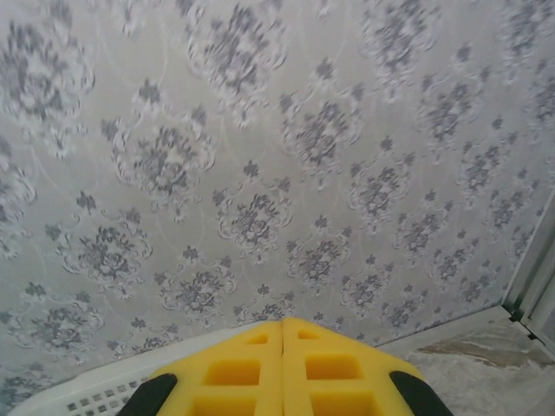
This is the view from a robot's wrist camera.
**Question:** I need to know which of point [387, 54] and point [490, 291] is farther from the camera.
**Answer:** point [490, 291]

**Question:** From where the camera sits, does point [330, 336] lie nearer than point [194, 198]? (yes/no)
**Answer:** yes

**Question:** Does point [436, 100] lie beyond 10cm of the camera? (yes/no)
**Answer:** yes

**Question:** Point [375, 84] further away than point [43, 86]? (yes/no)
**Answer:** yes

